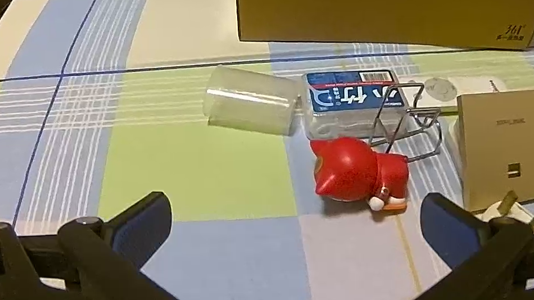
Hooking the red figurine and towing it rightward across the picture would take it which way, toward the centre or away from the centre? away from the centre
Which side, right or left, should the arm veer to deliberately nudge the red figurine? right
